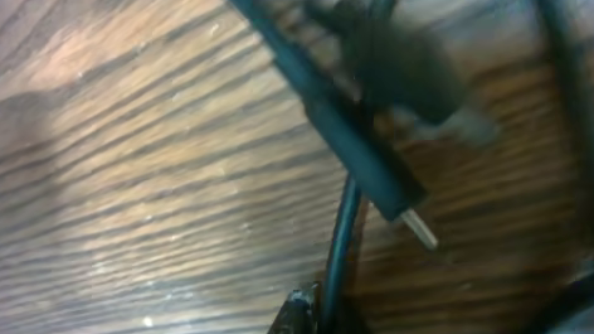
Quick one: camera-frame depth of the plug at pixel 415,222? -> about 8.3 centimetres
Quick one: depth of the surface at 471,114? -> about 7.3 centimetres
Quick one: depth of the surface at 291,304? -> about 8.6 centimetres
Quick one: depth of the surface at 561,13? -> about 6.3 centimetres
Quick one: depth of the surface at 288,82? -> about 8.7 centimetres
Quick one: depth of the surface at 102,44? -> about 10.8 centimetres
